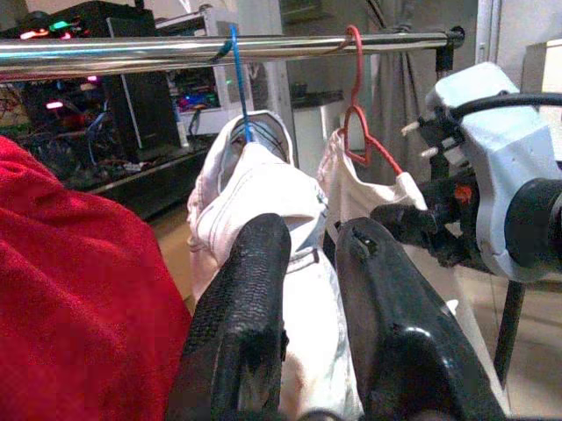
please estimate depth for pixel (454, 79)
190 mm.
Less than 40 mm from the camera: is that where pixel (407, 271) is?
Nope.
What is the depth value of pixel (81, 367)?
202 mm.
